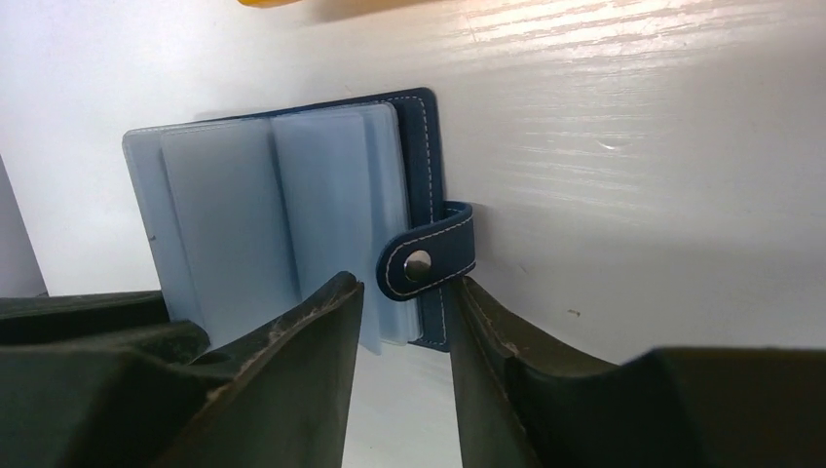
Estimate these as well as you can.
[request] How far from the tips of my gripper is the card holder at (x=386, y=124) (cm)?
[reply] 5.6 centimeters
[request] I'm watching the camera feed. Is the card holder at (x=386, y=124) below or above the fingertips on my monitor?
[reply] above
